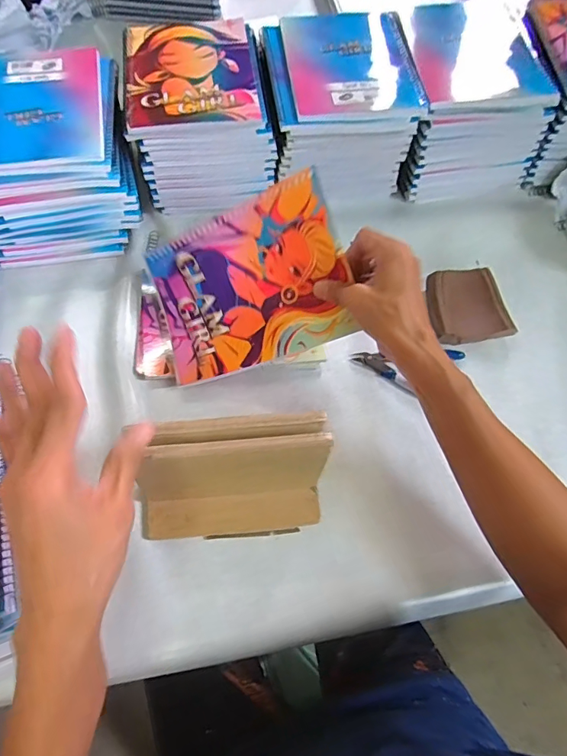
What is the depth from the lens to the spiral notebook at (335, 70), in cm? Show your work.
Edges: (269, 70), (415, 70)
Physical size parallel to the image plane ≈ 17.6 cm
Size in pixels = 415 − 269 = 146 px
Focal length ≈ 450 px
Depth = focal length × physical size ÷ size in pixels = 450 × 17.6 ÷ 146 = 54.2 cm
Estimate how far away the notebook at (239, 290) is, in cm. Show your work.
Edges: (162, 311), (341, 248)
Physical size parallel to the image plane ≈ 18.5 cm
Size in pixels = √((341 − 162)² + (311 − 248)²) = 190 px
Depth = focal length × physical size ÷ size in pixels = 450 × 18.5 ÷ 190 = 43.8 cm
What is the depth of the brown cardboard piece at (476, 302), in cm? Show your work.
Edges: (427, 307), (506, 307)
Physical size parallel to the image plane ≈ 9.1 cm
Size in pixels = 506 − 427 = 79 px
Depth = focal length × physical size ÷ size in pixels = 450 × 9.1 ÷ 79 = 51.8 cm
